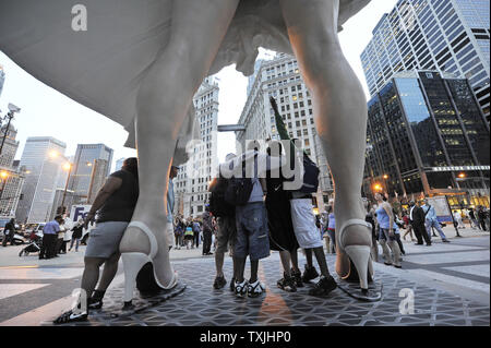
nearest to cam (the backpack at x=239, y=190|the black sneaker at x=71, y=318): the black sneaker
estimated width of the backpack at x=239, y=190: 1 ft
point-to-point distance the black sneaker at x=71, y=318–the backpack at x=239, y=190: 7 ft
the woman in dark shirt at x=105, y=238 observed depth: 8 ft
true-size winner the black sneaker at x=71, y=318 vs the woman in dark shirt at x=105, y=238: the woman in dark shirt
